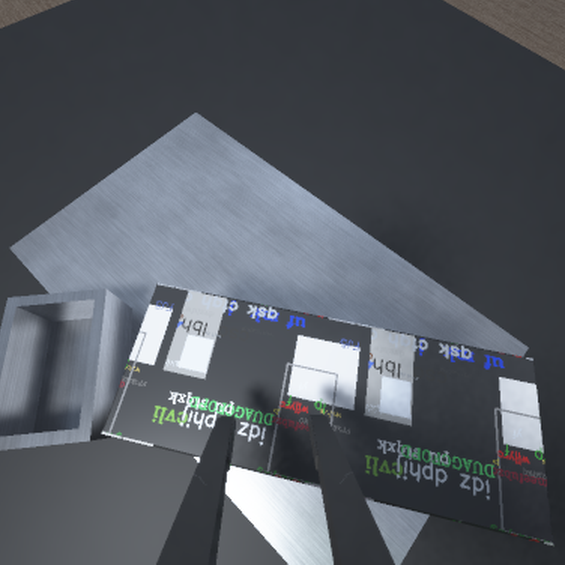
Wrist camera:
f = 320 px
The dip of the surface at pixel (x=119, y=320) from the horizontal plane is 90°.
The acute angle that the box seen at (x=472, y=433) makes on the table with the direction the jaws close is 13°.
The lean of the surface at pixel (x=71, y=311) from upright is 1°.
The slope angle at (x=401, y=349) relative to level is 0°.
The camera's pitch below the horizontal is 68°.
